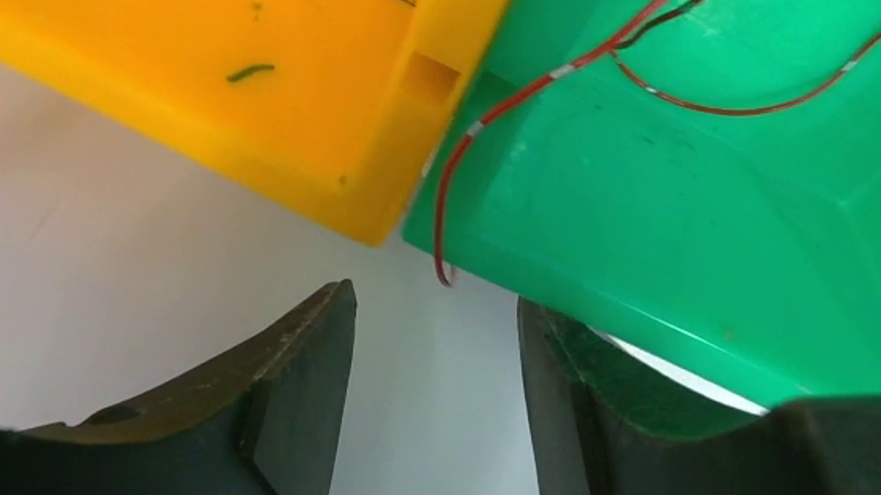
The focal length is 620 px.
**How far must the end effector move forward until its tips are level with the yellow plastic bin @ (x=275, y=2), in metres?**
0.04 m

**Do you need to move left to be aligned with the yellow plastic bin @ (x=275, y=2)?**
yes

